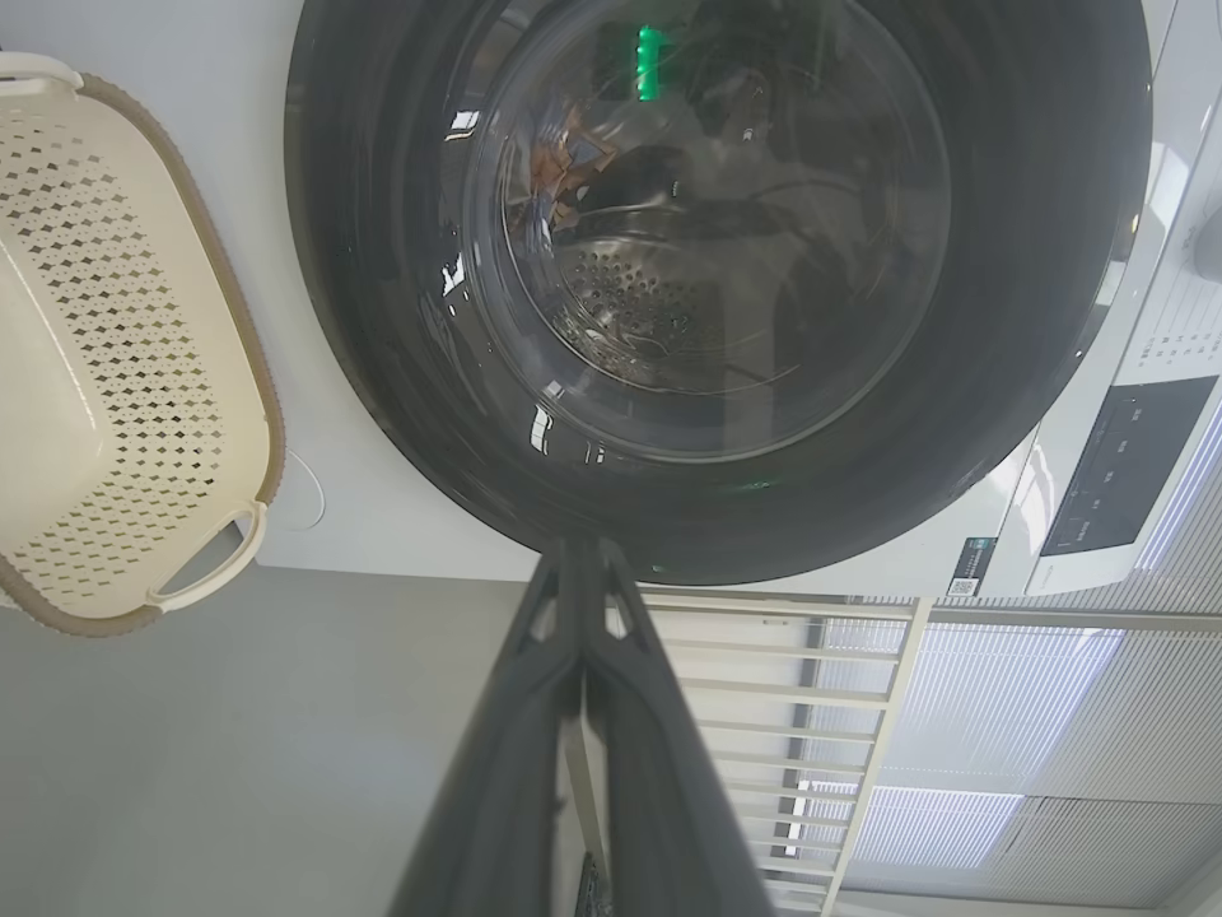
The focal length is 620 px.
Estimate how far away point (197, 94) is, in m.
0.369
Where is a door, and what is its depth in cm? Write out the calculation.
Pixel: (396, 255)
Endpoints: (308, 292), (1094, 292)
Apparent span = 1094 - 308 = 786 px
Actual span ≈ 45.2 cm
Depth = focal length * actual span / apparent span = 620 * 45.2 / 786 = 35.7 cm
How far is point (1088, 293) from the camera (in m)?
0.316
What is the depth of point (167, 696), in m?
0.526
